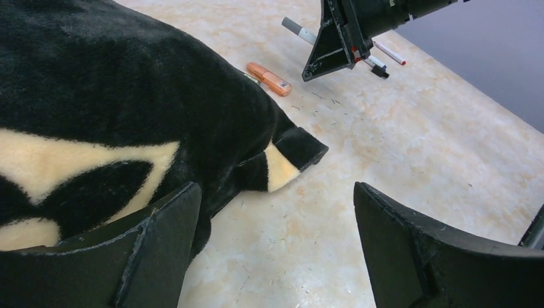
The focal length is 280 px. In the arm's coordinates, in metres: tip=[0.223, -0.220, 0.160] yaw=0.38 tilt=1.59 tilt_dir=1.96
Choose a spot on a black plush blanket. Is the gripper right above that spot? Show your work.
Black plush blanket: pixel (96, 83)
Where the gripper would land: (246, 276)
Error right in the image ≈ -0.092 m
Error up in the image ≈ 0.027 m
Image right, in the arm's axes = (cos(yaw), sin(yaw)) = (cos(0.38), sin(0.38)) = (0.929, 0.371)
Image up, in the arm's axes = (-sin(yaw), cos(yaw)) = (-0.371, 0.929)
Move = error right × image right + error up × image up = -0.092 × (0.929, 0.371) + 0.027 × (-0.371, 0.929) = (-0.095, -0.009) m
Target = tip + move = (0.223, -0.220) + (-0.095, -0.009) = (0.128, -0.229) m
Distance to move = √((-0.095)² + (-0.009)²) = 0.095 m
Lined up (within 0.02 m)? 0.095 ≥ 0.02, so no
